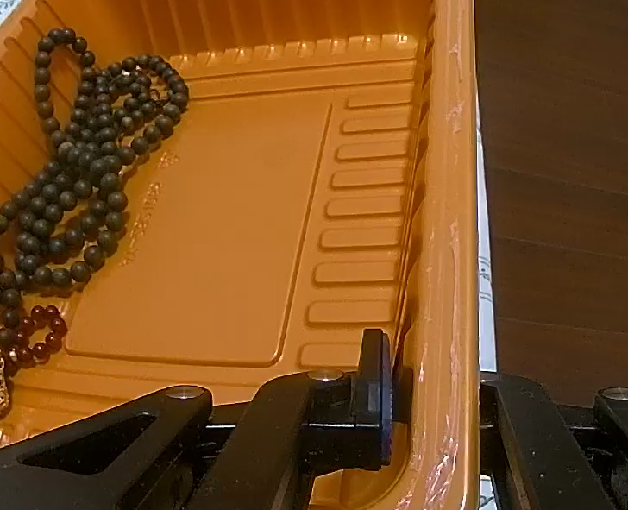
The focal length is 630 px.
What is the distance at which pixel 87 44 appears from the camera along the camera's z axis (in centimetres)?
29.1

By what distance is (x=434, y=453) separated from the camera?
0.326 ft

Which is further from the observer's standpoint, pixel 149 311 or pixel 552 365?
pixel 552 365

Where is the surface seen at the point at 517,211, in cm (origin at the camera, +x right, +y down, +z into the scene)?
(32.5, -6.7, 101.1)

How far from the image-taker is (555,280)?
0.94 m

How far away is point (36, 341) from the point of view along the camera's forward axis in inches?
8.67

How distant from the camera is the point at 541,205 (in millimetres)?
1022

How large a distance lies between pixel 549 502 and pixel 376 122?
20.8 centimetres

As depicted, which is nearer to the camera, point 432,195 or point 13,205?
point 432,195

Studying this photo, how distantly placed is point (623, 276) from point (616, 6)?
2.808ft

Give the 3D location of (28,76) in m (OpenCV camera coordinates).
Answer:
(-0.129, -0.076, 0.263)

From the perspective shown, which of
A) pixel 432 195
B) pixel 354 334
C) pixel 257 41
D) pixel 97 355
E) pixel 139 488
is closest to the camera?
pixel 139 488

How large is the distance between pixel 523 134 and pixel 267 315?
100.9 cm

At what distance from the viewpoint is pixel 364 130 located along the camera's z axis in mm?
251

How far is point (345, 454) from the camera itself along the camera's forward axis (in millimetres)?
94

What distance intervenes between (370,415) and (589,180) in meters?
1.09

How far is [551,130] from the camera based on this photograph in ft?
3.69

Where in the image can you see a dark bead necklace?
[73, 183]
